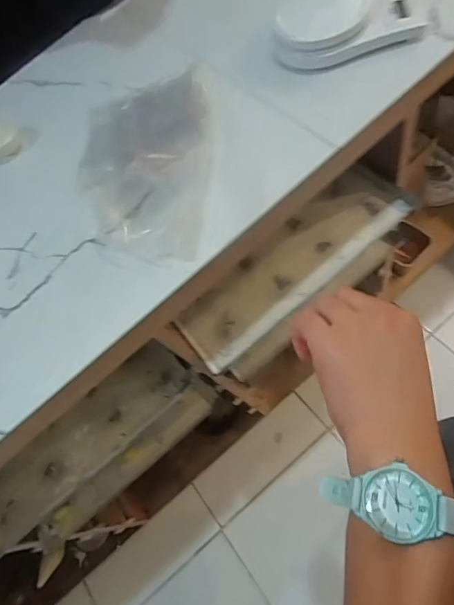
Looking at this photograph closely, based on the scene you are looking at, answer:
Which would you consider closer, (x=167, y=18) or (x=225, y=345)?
(x=225, y=345)

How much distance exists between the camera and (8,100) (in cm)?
68.7

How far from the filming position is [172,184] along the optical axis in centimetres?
51.1

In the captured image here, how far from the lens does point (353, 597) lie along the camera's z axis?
0.580 feet

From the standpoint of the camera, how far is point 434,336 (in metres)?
1.110

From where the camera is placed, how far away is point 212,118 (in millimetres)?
535

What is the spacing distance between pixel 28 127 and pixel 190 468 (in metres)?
0.880

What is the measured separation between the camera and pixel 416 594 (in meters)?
0.171

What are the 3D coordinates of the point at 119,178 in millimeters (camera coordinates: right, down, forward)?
(-139, -160, 522)

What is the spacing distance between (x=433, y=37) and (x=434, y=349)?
821 millimetres

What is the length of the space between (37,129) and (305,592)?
114.9 centimetres

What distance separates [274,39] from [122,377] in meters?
0.549

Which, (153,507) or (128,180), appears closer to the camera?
(128,180)

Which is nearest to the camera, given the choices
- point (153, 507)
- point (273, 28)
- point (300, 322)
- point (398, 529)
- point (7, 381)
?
point (398, 529)

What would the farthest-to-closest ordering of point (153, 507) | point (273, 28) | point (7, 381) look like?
1. point (153, 507)
2. point (273, 28)
3. point (7, 381)

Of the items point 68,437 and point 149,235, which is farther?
point 68,437

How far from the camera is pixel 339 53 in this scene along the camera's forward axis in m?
0.503

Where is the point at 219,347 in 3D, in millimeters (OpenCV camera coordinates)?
(-12, 68, 615)

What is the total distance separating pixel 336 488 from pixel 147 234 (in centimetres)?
35.7

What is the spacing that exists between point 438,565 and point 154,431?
0.609 metres

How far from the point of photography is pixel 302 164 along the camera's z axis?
494 millimetres

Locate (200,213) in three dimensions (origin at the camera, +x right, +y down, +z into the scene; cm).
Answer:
(-3.3, -11.1, 50.0)

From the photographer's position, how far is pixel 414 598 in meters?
0.170
